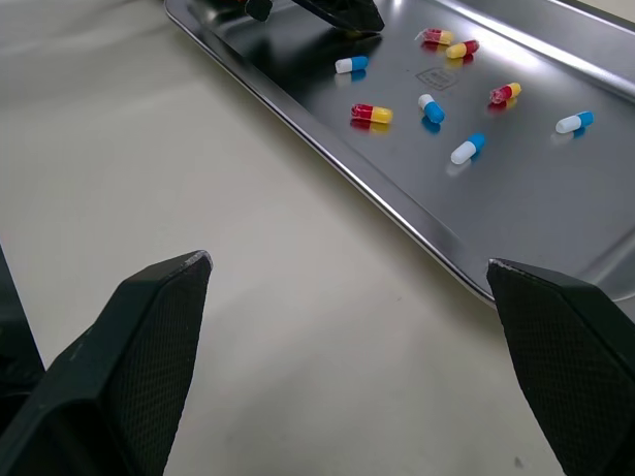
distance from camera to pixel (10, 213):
17.1 centimeters
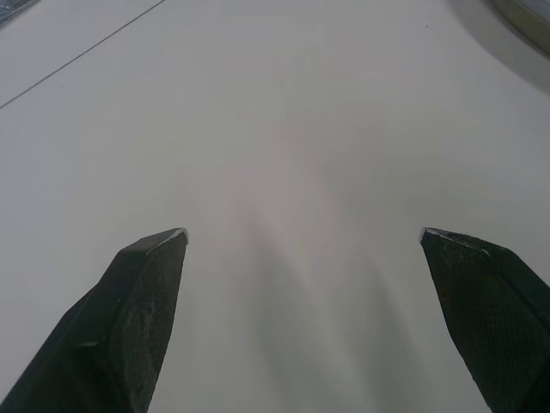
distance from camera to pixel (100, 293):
6.2 centimeters
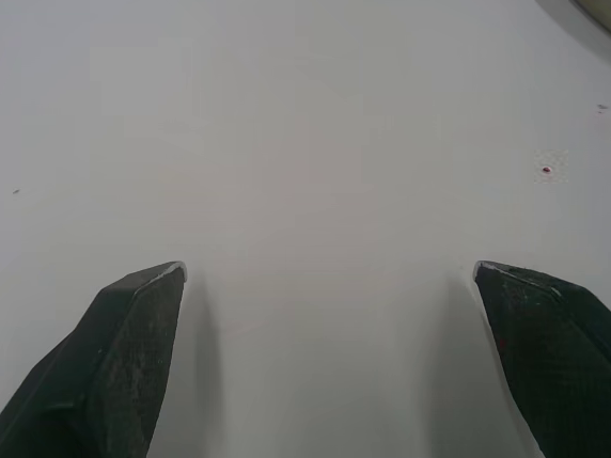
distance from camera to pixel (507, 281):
8.9 centimeters
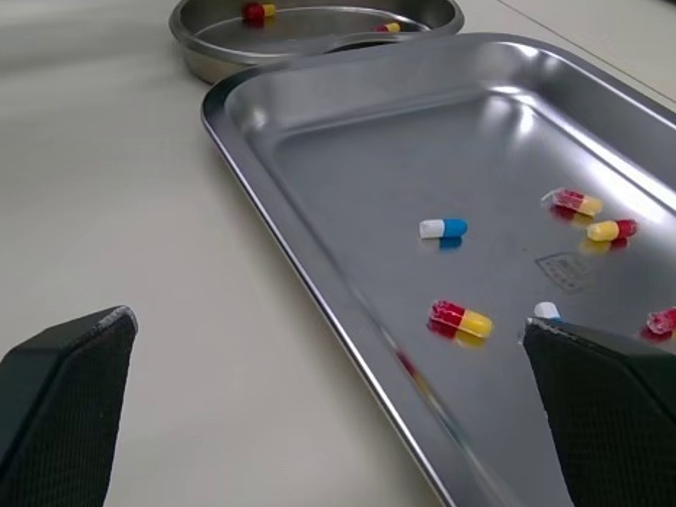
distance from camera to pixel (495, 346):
19.5 centimeters
